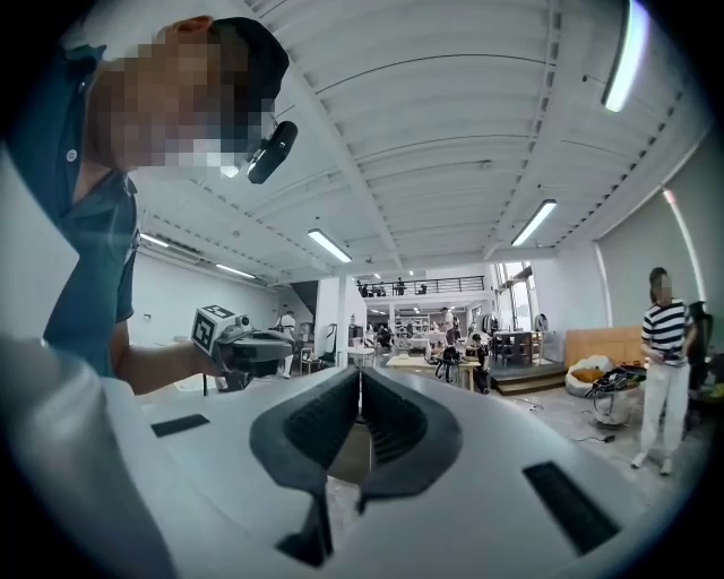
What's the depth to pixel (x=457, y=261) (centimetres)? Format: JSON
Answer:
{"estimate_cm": 348.6}
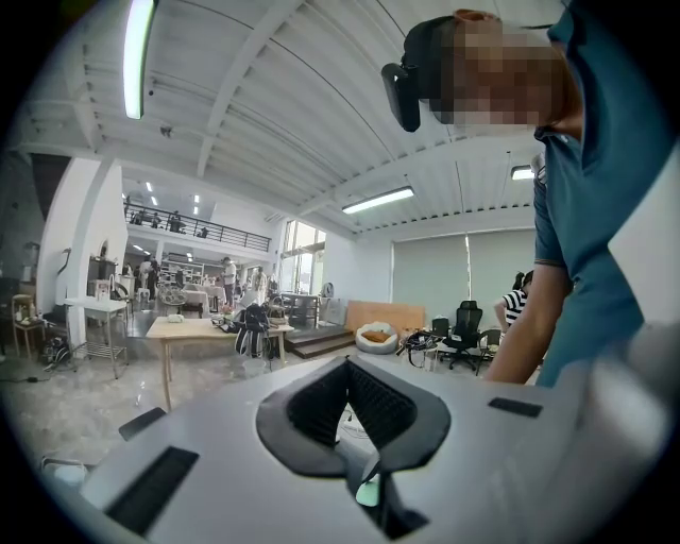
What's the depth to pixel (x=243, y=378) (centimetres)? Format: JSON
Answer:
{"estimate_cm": 163.0}
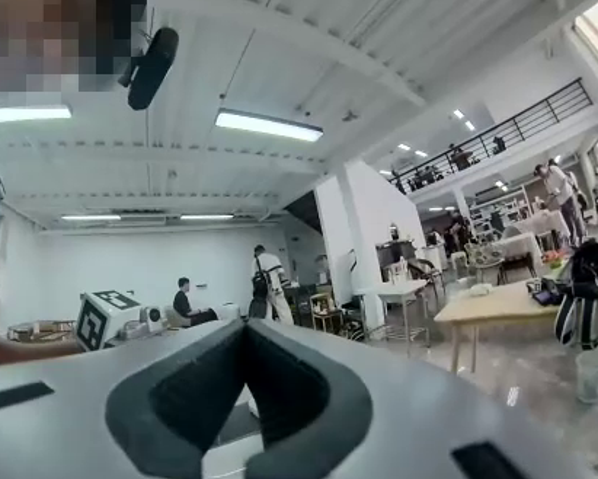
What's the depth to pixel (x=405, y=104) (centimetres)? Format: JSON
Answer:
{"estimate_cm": 234.0}
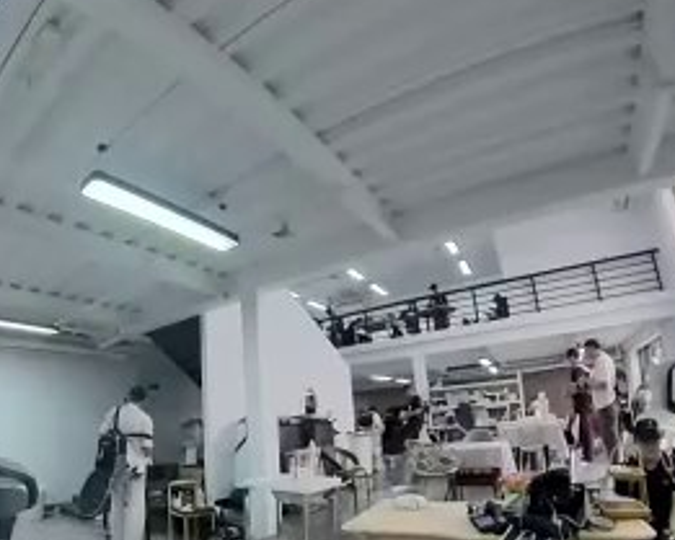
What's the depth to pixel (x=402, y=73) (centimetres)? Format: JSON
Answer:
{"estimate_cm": 199.1}
